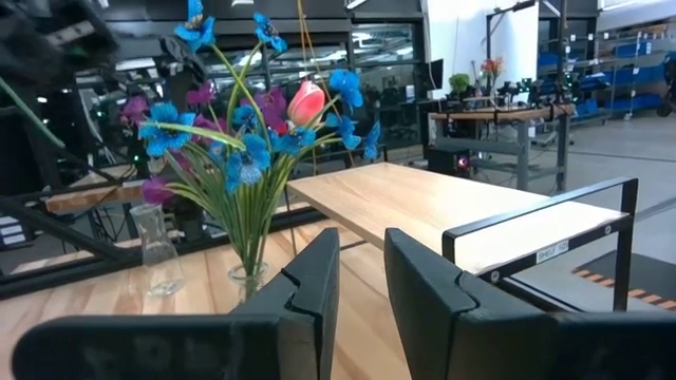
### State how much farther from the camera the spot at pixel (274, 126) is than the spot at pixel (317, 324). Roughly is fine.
Approximately 228 millimeters

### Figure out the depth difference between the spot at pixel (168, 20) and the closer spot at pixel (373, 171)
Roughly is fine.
Approximately 2903 millimeters

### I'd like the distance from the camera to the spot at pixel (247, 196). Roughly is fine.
Approximately 315 millimeters

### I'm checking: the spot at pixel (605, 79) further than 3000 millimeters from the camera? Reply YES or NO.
YES

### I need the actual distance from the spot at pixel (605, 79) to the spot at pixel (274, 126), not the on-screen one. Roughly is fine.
Approximately 6586 millimeters

